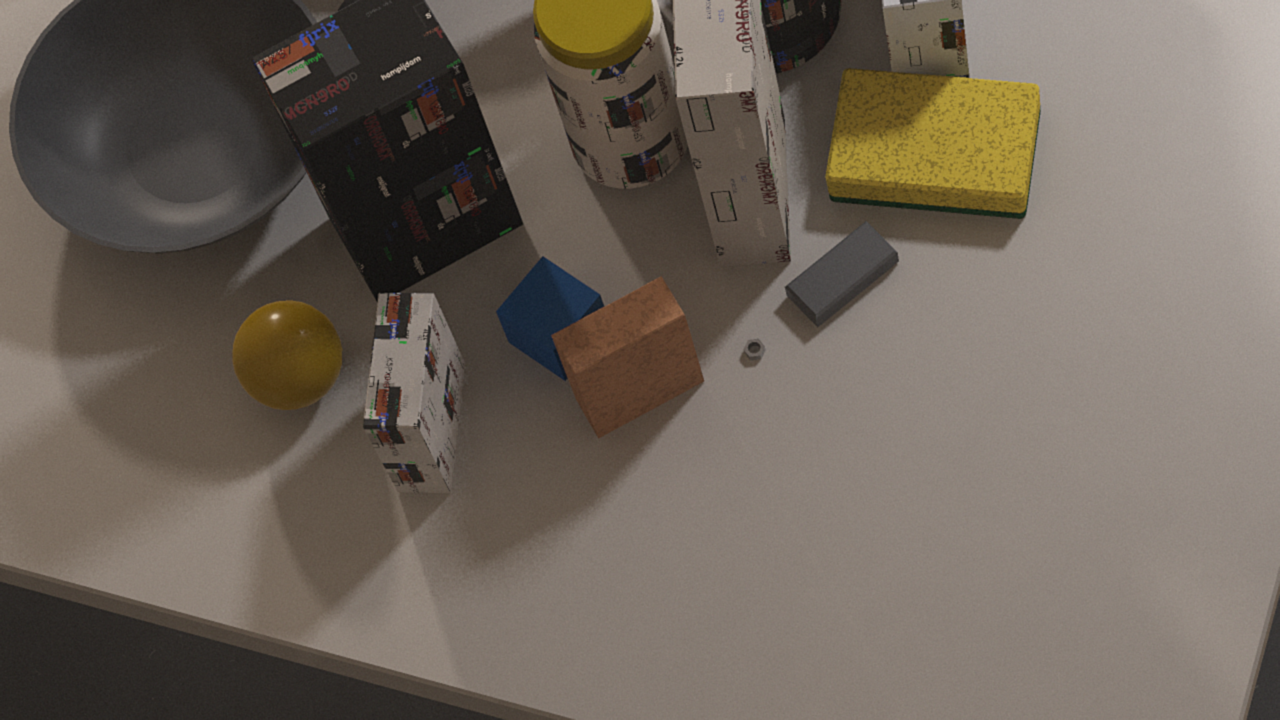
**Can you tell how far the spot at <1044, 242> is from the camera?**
1.77m.

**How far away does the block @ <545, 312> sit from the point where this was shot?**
1.75m.

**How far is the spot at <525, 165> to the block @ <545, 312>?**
0.11m.

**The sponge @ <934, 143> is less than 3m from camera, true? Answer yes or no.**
Yes.

